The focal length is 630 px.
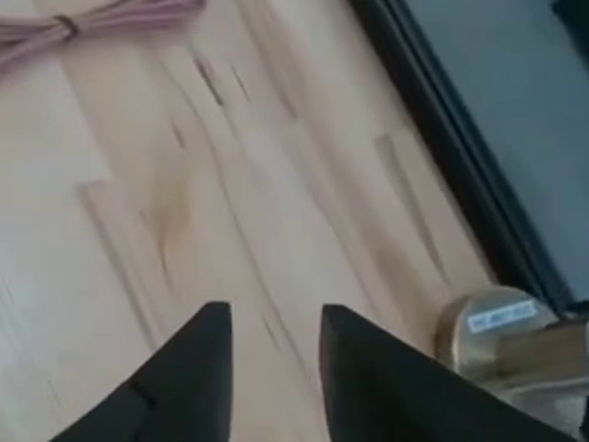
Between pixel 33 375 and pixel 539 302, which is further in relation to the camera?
pixel 539 302

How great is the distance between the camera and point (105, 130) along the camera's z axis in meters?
0.307

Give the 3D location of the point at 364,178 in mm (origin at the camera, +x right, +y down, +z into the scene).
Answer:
(42, -26, 400)

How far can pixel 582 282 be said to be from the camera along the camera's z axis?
2.076 m

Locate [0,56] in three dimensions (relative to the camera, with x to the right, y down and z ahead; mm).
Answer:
(-135, -76, 279)

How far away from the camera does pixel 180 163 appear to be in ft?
1.069

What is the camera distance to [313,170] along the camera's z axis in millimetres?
378

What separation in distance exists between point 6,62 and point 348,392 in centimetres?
25.5

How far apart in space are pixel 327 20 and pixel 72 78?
195 millimetres

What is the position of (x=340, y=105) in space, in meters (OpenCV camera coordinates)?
(0.029, -0.074, 0.412)

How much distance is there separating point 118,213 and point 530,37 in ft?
7.929

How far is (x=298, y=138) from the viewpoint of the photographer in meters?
0.380

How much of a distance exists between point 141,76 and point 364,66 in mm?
169

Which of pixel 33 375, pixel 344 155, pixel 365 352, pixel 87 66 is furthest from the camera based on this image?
pixel 344 155

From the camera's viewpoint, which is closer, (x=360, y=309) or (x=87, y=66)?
(x=87, y=66)

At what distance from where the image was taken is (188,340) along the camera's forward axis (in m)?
0.089

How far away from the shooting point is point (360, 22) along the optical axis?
45.3 cm

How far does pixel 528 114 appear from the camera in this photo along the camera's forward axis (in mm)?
2233

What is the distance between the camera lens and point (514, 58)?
2.309 m

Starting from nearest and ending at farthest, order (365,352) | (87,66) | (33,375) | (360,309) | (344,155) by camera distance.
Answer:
(365,352), (33,375), (87,66), (360,309), (344,155)

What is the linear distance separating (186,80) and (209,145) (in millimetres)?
40

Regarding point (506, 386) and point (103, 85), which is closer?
point (103, 85)
